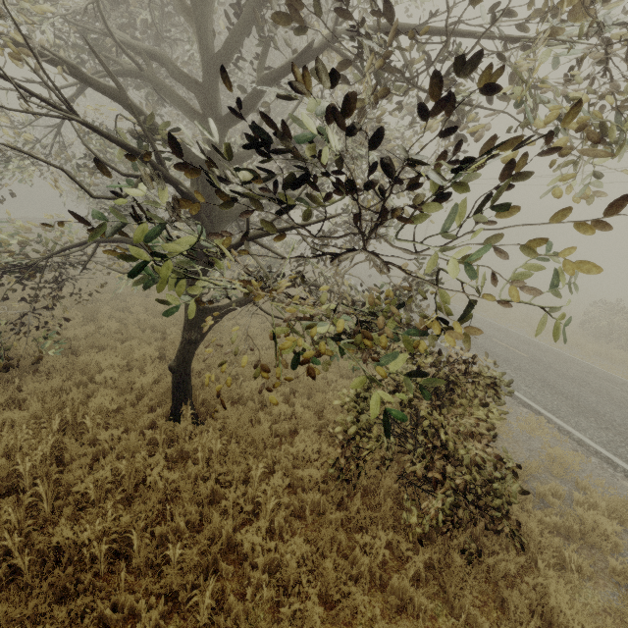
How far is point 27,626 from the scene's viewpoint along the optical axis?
3250 millimetres

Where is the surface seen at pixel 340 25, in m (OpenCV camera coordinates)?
(0.39, -4.36, 4.73)

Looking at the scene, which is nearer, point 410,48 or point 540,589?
point 410,48

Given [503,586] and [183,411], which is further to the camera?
[183,411]

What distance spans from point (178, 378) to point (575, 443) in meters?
10.4

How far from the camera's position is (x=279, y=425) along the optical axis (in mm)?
7418

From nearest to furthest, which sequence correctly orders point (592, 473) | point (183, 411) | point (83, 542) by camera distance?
1. point (83, 542)
2. point (183, 411)
3. point (592, 473)

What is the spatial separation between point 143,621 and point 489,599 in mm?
4676

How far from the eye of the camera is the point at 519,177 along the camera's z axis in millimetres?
2246

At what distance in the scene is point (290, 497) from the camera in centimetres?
559

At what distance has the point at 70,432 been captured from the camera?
623 cm

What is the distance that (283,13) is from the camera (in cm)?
313

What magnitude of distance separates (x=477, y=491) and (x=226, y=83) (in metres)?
5.63

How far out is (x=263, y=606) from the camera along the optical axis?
4.07 m

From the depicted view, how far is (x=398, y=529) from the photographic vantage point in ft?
16.5

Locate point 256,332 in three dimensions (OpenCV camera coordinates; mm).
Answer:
(-2304, 729, 12602)

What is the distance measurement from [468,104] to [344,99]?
2.87 meters

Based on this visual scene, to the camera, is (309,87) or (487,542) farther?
(487,542)

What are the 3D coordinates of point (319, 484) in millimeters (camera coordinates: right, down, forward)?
(101, 3194, 5891)

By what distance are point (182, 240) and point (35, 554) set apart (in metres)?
4.75

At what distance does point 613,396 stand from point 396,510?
1102cm

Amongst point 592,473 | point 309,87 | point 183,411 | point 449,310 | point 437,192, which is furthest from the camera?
point 592,473

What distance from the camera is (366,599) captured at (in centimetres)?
408
